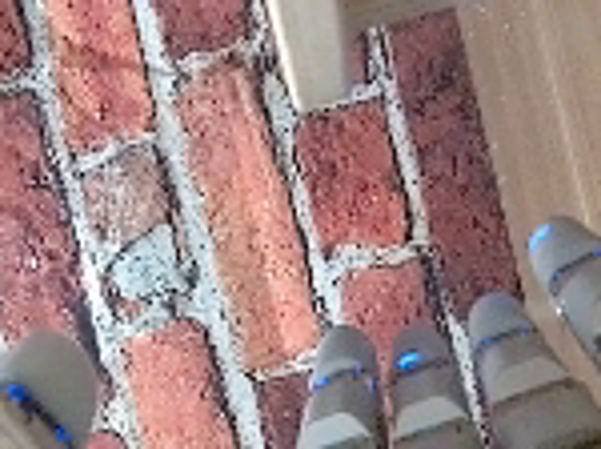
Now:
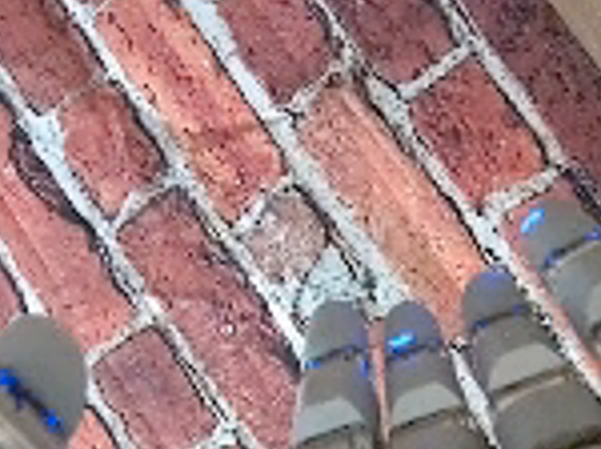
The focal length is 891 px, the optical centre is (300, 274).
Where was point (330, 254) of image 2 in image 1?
[163, 232]
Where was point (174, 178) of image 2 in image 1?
[33, 81]
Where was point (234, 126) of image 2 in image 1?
[115, 56]
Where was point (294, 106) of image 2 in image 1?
[184, 65]
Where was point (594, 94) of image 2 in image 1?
[480, 194]
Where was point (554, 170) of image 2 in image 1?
[413, 250]
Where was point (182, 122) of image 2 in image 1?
[64, 27]
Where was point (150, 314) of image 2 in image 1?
out of view
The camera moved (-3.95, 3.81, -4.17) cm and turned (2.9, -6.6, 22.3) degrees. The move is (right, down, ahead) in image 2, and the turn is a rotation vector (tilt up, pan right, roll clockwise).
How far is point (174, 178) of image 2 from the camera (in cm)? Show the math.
In image 1: (33, 81)
Lens distortion: small, but non-square pixels can throw off triangulation
Estimated depth ≈ 62.4 cm
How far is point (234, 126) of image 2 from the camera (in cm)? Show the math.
In image 1: (115, 56)
Lens distortion: small, but non-square pixels can throw off triangulation
Estimated depth ≈ 61.9 cm
